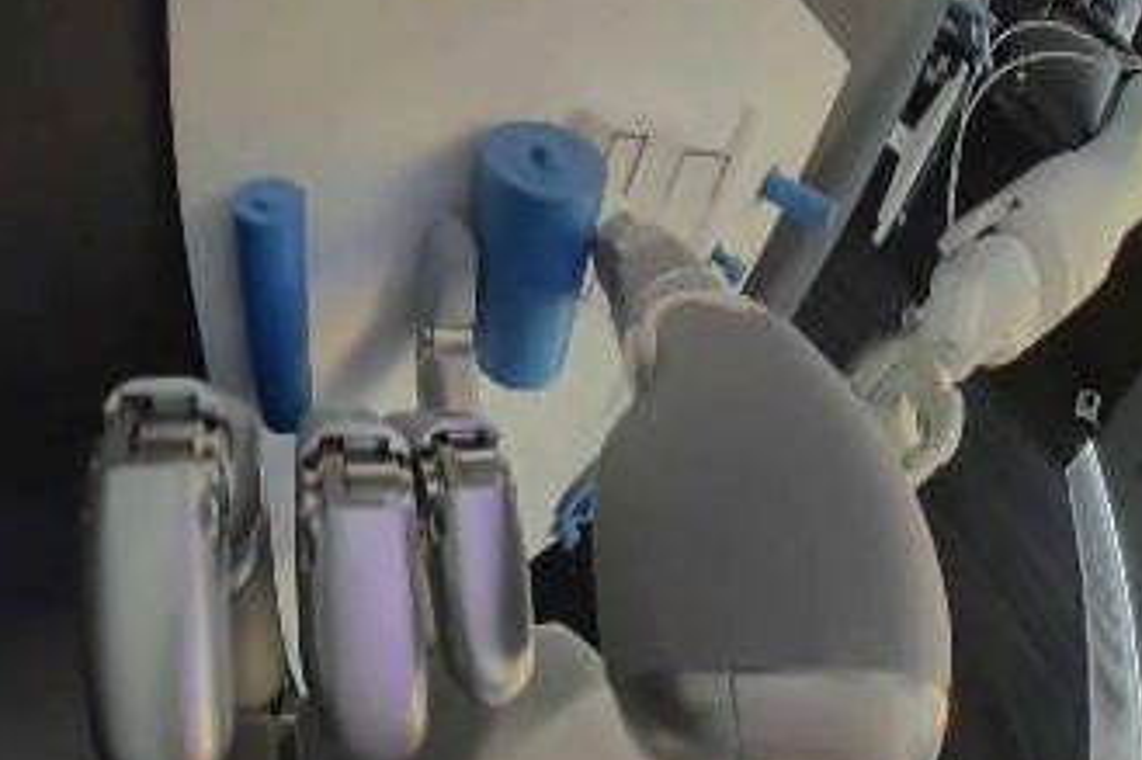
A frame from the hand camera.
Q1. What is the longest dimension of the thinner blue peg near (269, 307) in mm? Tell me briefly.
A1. Probably 48 mm.

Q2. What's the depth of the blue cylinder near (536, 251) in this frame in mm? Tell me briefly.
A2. Maybe 120 mm.

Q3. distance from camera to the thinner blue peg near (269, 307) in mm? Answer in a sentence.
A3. It's roughly 85 mm from the lens.

